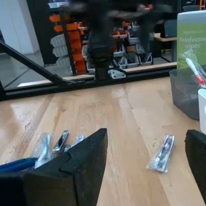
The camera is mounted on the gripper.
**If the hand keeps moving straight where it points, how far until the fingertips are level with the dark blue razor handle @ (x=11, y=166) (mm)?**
159

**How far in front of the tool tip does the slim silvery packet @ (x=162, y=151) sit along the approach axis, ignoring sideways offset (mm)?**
181

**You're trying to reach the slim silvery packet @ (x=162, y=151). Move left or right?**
right

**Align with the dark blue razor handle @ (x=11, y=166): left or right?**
left

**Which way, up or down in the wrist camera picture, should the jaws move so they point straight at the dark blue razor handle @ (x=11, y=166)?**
down

